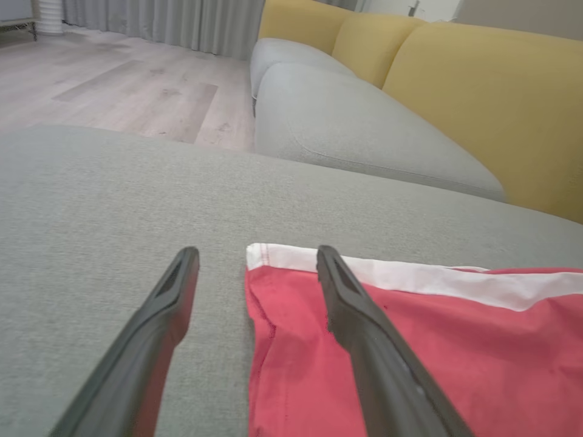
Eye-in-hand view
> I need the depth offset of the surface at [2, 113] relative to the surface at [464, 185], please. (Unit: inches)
15 in more distance.
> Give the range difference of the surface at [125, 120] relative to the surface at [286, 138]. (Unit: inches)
Around 24 in deeper.
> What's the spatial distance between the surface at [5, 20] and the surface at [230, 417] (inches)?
Best guess: 113 in.
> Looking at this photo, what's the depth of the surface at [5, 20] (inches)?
Close to 68 in.
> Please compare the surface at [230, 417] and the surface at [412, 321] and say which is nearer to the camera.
The surface at [230, 417], I think.
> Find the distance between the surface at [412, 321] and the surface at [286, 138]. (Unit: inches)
It's about 22 in.
